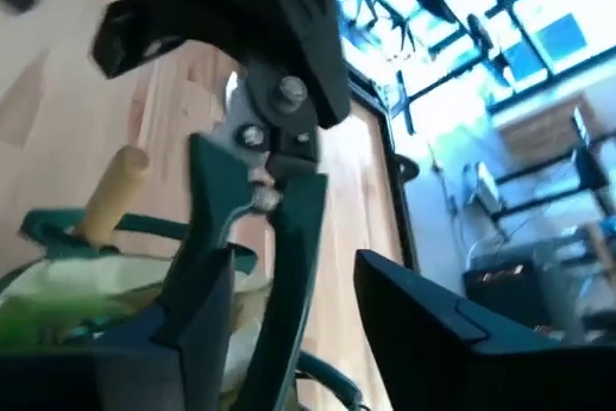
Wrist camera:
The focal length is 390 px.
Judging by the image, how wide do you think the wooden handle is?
~16 mm.
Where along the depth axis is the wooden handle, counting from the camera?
~169 mm.
